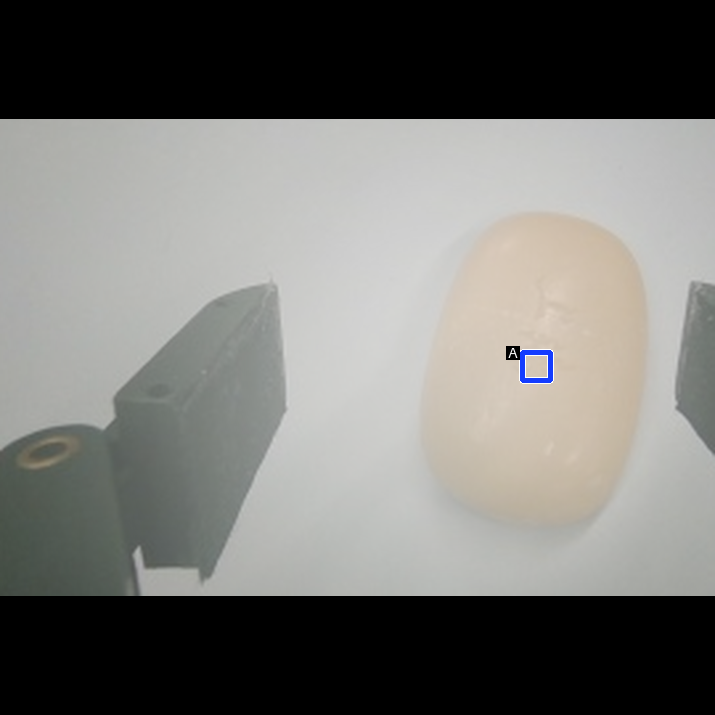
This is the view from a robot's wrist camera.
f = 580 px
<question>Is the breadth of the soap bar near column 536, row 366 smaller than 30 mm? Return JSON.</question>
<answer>{"answer": false}</answer>
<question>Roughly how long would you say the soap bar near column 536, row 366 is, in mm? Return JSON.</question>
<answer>{"answer_mm": 86}</answer>
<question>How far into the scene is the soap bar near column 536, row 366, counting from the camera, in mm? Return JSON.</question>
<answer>{"answer_mm": 147}</answer>
